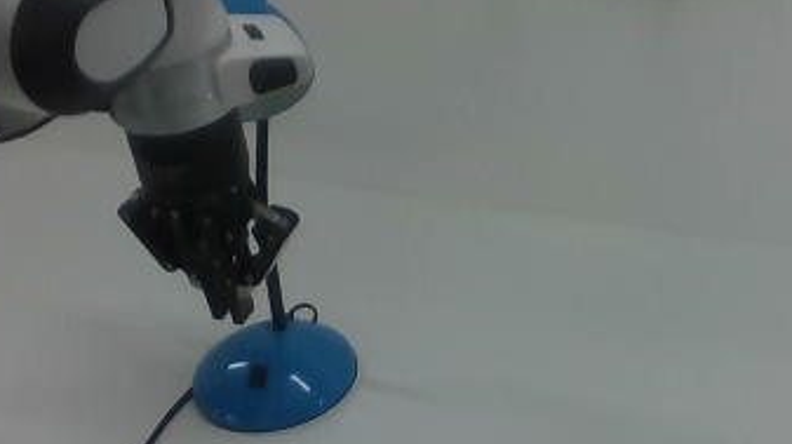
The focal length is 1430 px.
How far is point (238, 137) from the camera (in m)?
0.935
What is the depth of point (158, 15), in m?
0.811
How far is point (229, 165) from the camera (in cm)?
92.9
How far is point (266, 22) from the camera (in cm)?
93.2
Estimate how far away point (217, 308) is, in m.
1.030
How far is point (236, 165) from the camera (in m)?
0.936
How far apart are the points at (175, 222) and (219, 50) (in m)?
0.142
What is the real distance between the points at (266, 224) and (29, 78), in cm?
23.0
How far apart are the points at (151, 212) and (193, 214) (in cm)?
4.3
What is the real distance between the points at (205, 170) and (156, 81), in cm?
7.6
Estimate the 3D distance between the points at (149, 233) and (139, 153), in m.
0.095
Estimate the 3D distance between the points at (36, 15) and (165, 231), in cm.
27.5
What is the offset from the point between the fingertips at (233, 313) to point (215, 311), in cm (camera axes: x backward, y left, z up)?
1.0, 1.2, 0.2
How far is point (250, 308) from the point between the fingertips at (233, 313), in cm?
2.5
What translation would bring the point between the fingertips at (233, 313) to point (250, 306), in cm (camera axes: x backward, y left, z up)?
2.1, -1.5, 0.6
